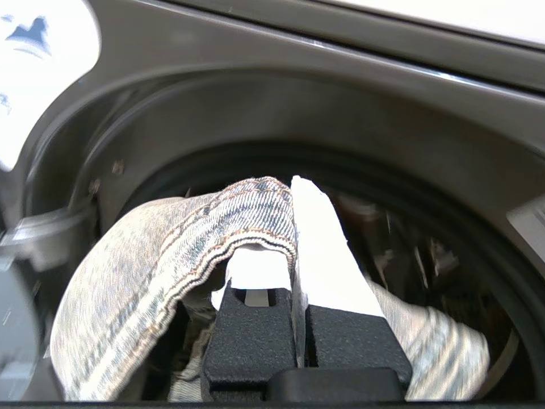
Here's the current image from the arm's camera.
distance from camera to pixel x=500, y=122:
14.6cm
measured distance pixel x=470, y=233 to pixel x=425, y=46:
15.3cm
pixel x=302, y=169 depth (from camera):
26.1cm
